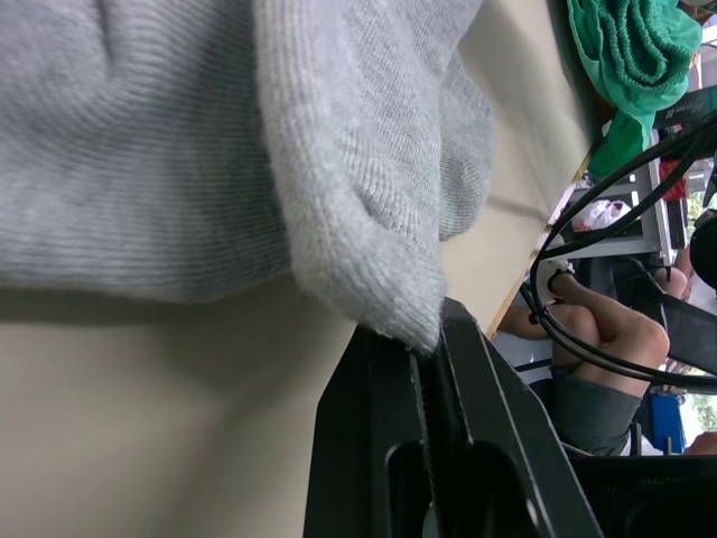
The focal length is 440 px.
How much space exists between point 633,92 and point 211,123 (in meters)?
0.40

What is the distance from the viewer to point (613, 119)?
386 millimetres

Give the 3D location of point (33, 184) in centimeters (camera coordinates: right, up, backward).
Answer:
(-4.6, 1.2, -6.2)

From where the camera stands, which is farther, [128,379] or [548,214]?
[548,214]

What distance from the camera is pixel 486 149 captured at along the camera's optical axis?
0.533ft

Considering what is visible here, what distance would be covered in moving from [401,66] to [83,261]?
0.266 ft

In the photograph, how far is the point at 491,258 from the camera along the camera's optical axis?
0.607ft

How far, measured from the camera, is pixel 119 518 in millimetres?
72

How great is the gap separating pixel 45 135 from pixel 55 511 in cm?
5.6

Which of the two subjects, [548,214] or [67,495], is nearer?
[67,495]

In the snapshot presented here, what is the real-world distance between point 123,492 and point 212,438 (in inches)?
0.65

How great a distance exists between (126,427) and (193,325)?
0.065 feet

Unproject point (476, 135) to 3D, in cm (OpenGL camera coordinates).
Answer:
(4.3, 4.9, -15.9)

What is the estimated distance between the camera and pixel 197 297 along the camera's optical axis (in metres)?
0.08

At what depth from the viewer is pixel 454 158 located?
143 millimetres

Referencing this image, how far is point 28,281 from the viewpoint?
0.06m

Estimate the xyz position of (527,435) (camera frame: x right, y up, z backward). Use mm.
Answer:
(24, -23, -60)

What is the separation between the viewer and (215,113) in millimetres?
73

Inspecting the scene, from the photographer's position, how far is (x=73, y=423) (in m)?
0.07

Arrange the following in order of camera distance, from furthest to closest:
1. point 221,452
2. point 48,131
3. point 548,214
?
point 548,214 > point 221,452 > point 48,131

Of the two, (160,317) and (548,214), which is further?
(548,214)

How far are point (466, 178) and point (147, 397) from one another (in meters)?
0.12

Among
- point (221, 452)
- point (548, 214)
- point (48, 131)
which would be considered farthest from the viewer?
point (548, 214)
